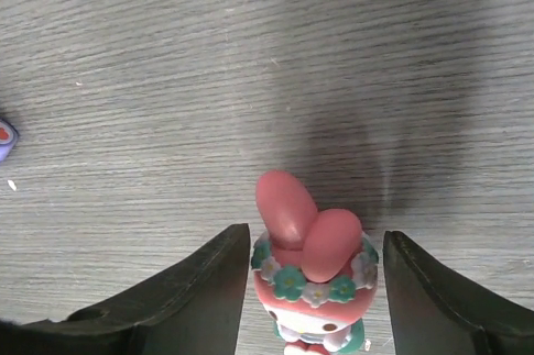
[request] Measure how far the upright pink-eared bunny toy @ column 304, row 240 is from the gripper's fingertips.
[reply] Approximately 2.2 cm.
